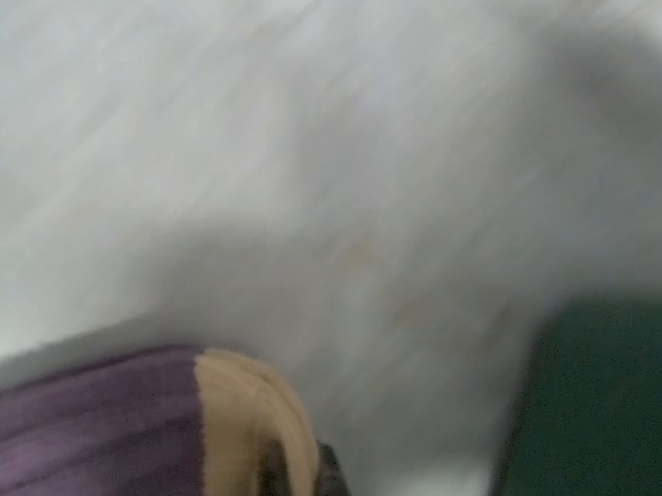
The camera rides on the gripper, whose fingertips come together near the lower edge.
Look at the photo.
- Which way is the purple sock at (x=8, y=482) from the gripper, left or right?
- Left.
